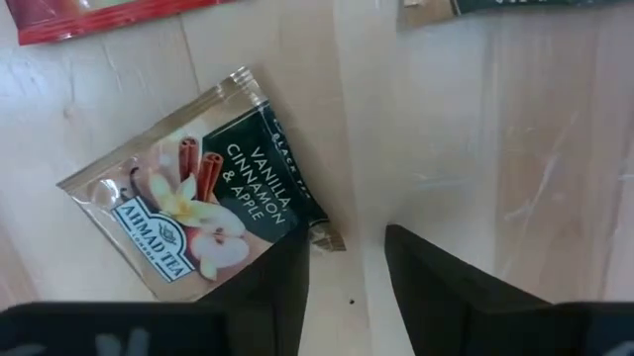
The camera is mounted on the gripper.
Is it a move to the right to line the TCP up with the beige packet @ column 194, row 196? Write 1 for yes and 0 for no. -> 0
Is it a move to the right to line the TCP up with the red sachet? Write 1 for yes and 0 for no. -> 0
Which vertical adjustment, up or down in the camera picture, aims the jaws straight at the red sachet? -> Up.
